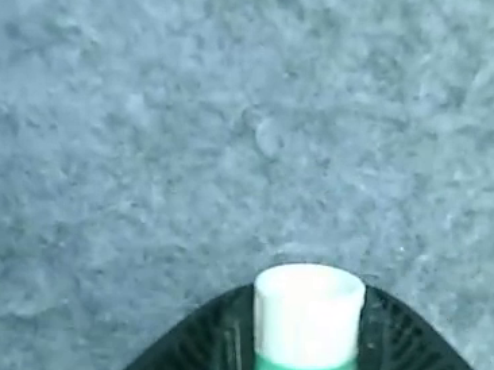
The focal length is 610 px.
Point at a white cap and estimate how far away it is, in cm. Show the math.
Position in the image: (308, 319)
Edge pixels: (255, 310), (358, 321)
Span in pixels = √((358 − 255)² + (321 − 310)²) = 104 px
Physical span ≈ 1.9 cm
Distance = focal length × physical span / span in pixels = 610 × 1.9 / 104 = 11.1 cm
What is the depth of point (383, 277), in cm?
12.4
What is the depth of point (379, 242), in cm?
12.2
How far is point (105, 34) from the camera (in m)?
0.111
